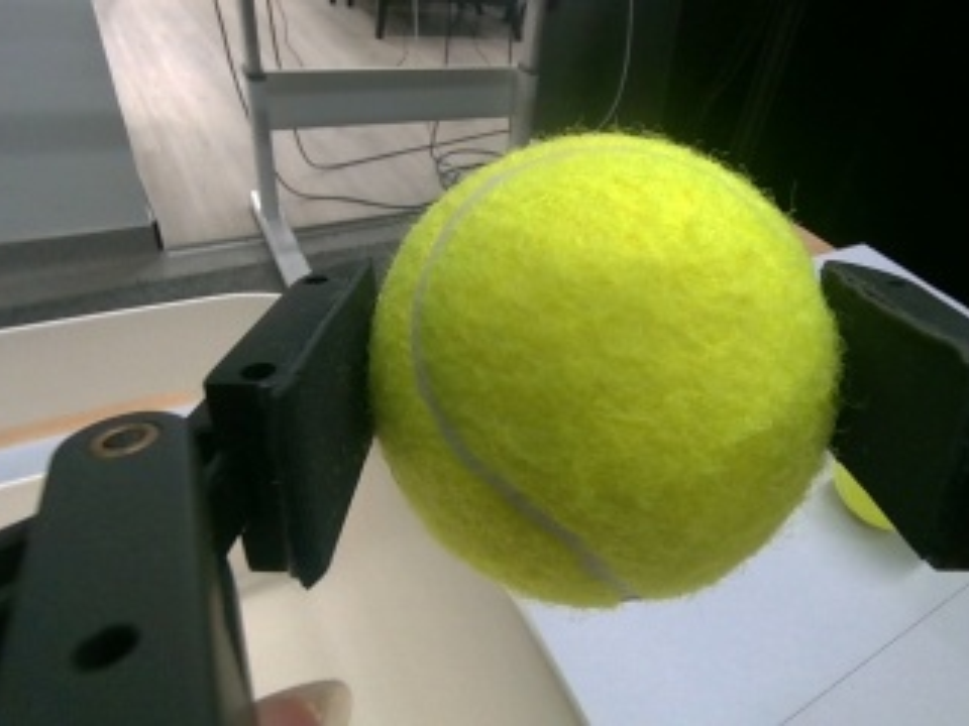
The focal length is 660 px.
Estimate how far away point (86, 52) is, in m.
1.362
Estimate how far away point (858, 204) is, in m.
1.425
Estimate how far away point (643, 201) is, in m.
0.085
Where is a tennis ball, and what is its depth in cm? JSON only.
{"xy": [604, 343], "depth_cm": 8.2}
